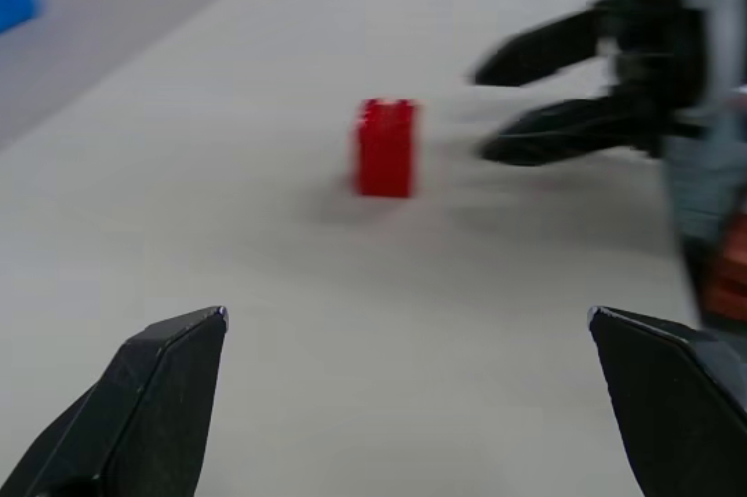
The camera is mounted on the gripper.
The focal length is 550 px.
**Question:** From where this photo was taken, how far away is the red cube near (387, 145)? (in millimetres)
**Answer:** 259mm

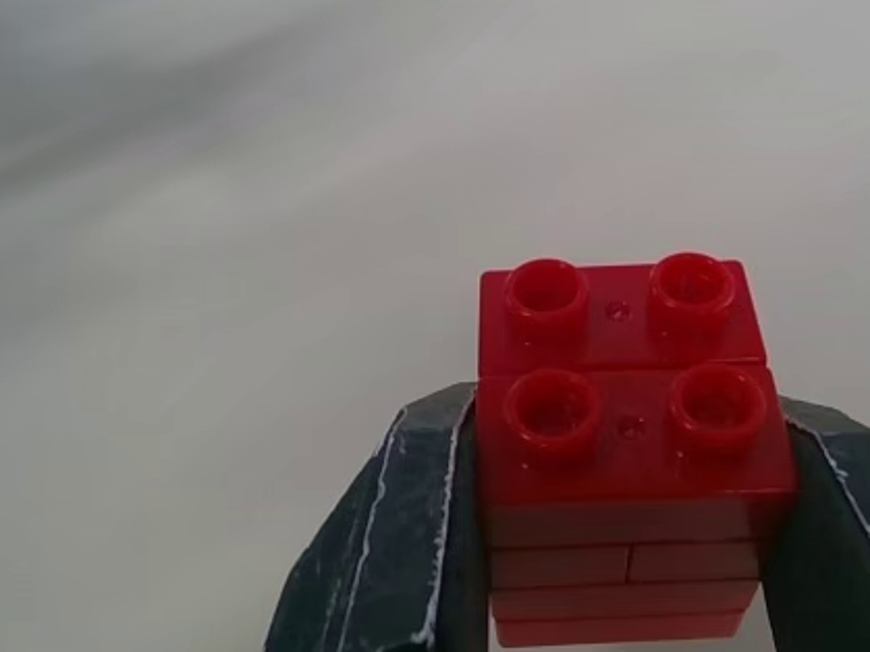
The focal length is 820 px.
**Question:** From where this photo was taken, how far away is the red cube near (623, 451)? (in millimetres)
**Answer:** 77mm

